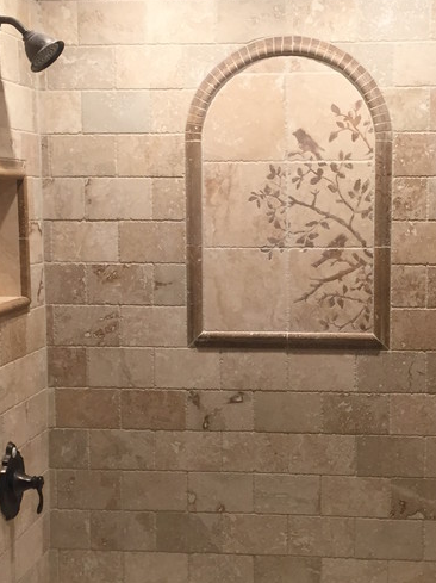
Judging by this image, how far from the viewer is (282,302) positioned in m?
2.87

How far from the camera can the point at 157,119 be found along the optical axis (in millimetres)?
2885

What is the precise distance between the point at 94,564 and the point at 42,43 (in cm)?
173

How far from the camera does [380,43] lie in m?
2.75

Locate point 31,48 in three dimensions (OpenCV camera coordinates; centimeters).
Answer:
(-50, -66, 243)

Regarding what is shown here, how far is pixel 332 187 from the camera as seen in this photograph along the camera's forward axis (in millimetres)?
2801

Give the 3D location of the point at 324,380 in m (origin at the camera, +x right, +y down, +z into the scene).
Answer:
(0.35, 0.29, 2.88)

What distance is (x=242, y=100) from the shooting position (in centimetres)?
283

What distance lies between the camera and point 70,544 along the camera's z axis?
307cm

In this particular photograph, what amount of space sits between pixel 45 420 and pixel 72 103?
1060 millimetres

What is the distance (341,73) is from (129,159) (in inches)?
29.1

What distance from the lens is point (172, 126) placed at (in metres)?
2.88

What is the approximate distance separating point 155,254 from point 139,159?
0.31m

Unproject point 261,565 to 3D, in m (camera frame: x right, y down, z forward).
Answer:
(0.15, 0.92, 2.97)

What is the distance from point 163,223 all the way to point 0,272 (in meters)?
0.54

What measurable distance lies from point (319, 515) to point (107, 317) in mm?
964

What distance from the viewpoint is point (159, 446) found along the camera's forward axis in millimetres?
2986

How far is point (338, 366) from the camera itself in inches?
113
